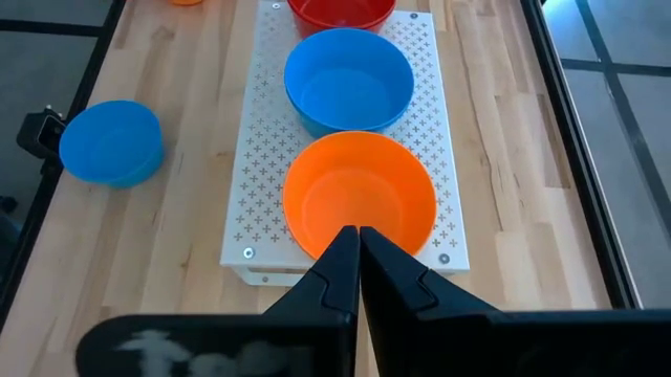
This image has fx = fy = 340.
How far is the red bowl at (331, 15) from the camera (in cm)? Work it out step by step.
Real size: about 9.8 cm
Edge pixels: (295, 18), (386, 18)
Size in the image = 386 - 295 = 91 px
Distance from the camera = focal length * real size / size in the image = 340 * 9.8 / 91 = 36.6 cm
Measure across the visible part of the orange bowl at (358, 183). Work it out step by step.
Real size: about 11.6 cm
Edge pixels: (283, 197), (433, 190)
Size in the image = sqrt((433 - 283)^2 + (197 - 190)^2) = 150 px
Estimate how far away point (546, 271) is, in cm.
44.3
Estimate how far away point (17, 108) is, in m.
1.43
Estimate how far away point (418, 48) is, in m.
0.40
